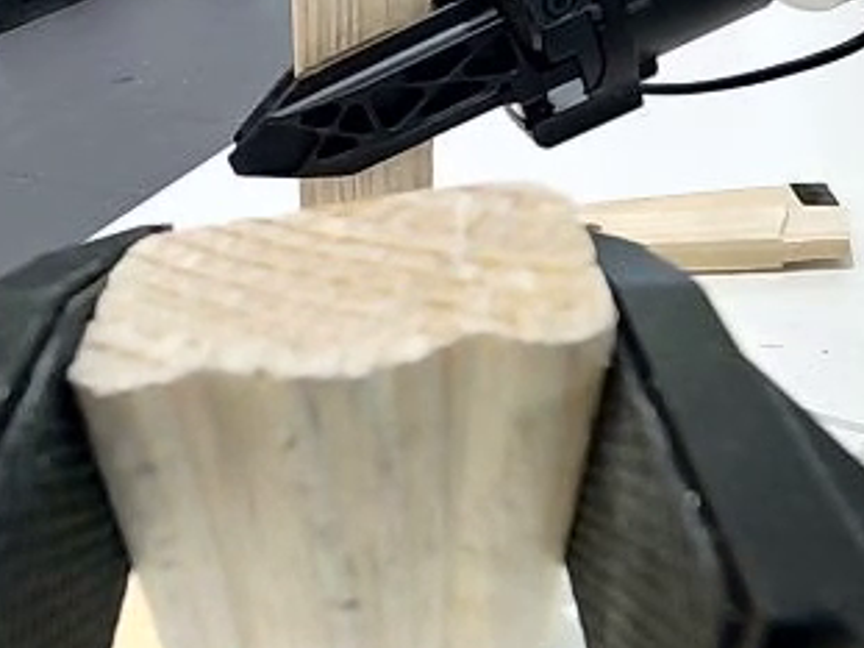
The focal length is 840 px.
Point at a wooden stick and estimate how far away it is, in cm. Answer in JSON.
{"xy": [340, 401], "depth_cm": 6.9}
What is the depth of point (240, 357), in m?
0.069
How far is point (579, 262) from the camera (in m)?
0.076
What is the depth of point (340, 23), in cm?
22.0
